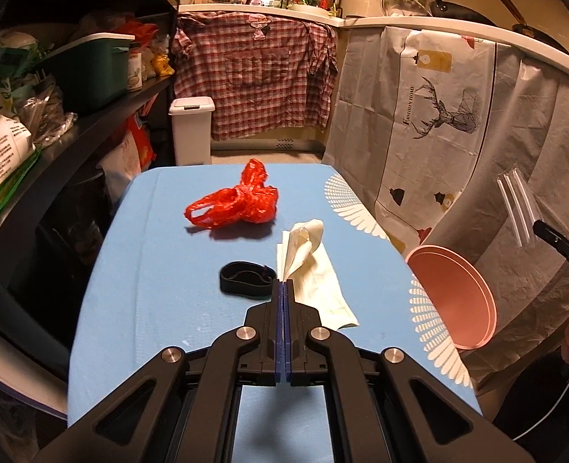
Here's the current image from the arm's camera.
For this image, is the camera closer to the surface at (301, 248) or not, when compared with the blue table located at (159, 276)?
Yes
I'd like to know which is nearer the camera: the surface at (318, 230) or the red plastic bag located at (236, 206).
surface at (318, 230)
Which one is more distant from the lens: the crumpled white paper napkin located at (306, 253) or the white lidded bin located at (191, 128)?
white lidded bin
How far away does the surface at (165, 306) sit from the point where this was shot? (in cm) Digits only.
24.0
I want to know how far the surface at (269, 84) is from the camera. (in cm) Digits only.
101.4
